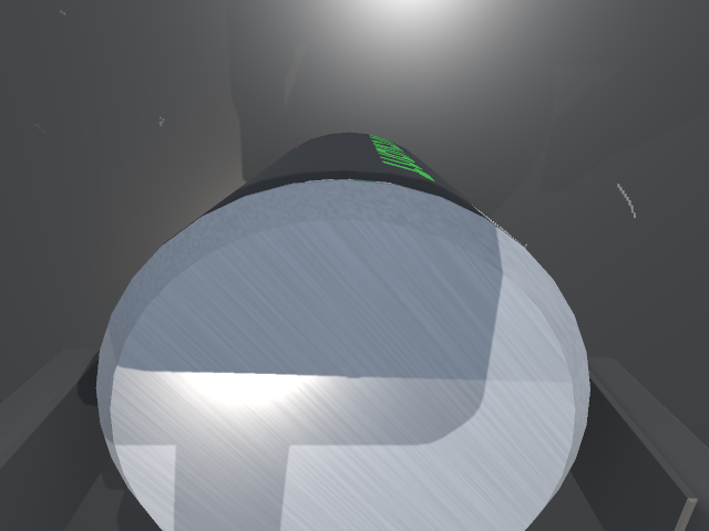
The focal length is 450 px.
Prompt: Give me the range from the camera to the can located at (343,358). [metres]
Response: 0.061 meters.

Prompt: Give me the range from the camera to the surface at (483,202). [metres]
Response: 0.165 meters.

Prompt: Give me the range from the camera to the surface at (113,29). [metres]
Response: 0.146 meters.

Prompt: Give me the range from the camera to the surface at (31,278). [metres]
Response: 0.175 meters.

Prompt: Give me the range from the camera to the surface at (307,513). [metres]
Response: 0.070 meters.

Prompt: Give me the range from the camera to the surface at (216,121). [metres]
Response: 0.155 meters.

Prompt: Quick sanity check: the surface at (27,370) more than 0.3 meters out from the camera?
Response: No.

